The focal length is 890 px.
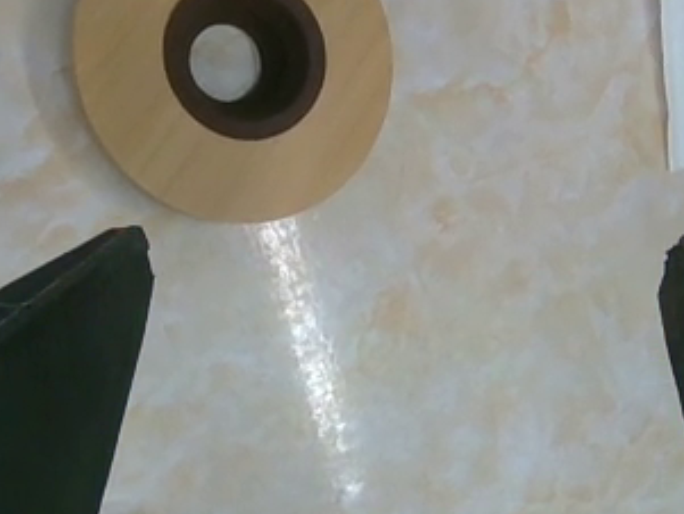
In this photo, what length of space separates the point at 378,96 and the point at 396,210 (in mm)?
56

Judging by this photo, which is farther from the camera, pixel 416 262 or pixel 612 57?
pixel 612 57

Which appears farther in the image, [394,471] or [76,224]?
[394,471]

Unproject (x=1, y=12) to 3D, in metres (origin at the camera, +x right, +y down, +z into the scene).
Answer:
(-0.116, -0.083, 0.301)

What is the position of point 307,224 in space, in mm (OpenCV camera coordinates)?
(-13, -14, 358)

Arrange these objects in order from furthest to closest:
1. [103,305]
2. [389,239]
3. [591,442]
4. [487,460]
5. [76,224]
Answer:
1. [591,442]
2. [487,460]
3. [389,239]
4. [76,224]
5. [103,305]

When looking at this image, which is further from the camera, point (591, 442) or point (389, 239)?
point (591, 442)

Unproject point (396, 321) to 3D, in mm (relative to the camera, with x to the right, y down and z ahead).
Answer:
(23, 26, 379)

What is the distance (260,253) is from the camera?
35.0 cm

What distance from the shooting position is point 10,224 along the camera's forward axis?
0.308 metres

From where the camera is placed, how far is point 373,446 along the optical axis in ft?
1.241

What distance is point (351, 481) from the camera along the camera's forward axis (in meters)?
0.375

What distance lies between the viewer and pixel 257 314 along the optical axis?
351 millimetres

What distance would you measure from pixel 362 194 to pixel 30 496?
266 millimetres

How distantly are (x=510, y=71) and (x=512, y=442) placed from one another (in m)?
0.168

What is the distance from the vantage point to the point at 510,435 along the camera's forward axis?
0.409 m

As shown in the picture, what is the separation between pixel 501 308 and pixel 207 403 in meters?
0.138

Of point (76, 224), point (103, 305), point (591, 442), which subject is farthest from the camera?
point (591, 442)

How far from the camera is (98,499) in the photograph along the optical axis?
0.135 m

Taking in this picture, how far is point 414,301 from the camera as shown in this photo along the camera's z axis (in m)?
0.382

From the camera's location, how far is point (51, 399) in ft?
0.380

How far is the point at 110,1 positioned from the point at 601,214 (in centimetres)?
25.2

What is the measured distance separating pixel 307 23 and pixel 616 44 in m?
0.181
